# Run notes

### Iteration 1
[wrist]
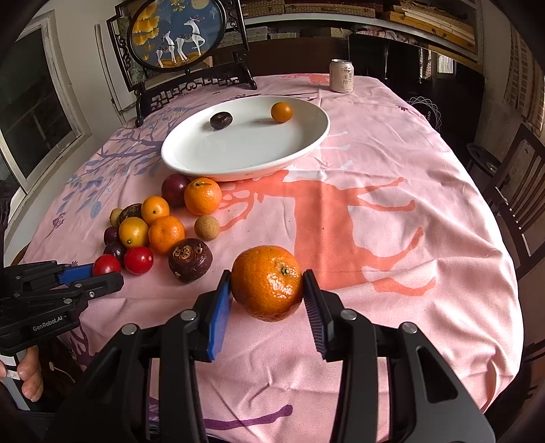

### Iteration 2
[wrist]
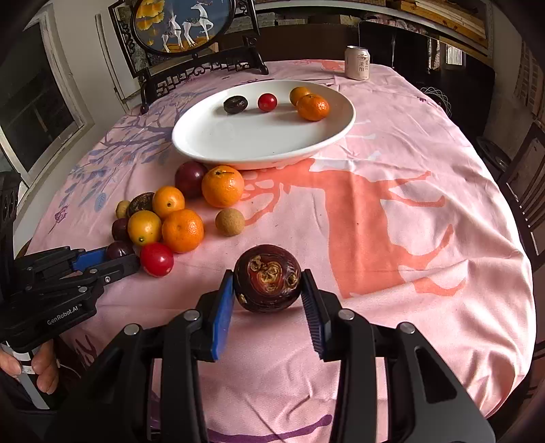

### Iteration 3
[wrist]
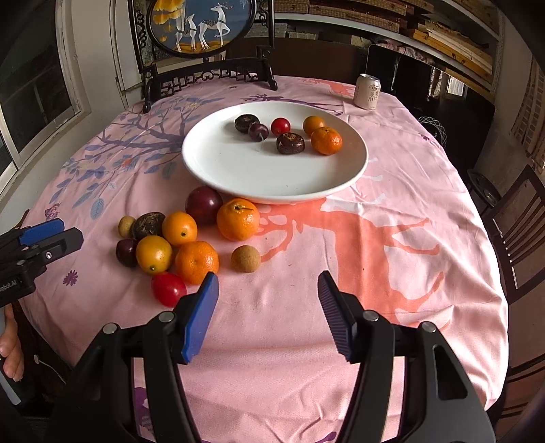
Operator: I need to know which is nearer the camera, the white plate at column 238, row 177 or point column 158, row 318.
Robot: That would be point column 158, row 318.
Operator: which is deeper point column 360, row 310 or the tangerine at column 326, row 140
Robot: The tangerine at column 326, row 140, by depth.
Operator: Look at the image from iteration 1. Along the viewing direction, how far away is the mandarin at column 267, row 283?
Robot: 102 mm from the camera.
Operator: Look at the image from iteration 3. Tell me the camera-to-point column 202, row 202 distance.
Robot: Roughly 195 mm.
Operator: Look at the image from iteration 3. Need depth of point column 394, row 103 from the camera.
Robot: Roughly 500 mm from the viewpoint.
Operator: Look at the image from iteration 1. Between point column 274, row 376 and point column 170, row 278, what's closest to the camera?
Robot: The nearer one is point column 274, row 376.
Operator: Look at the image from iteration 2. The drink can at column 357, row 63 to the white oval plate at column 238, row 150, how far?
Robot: Close to 402 mm.
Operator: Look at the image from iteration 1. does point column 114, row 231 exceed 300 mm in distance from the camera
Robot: No.
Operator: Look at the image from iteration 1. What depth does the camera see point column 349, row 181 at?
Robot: Estimated at 222 mm.
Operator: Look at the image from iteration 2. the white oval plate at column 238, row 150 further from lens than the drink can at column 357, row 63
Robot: No.
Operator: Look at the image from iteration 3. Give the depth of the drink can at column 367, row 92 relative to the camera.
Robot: Around 402 mm.
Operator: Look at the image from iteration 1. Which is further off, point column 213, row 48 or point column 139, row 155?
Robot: Point column 213, row 48 is further away.
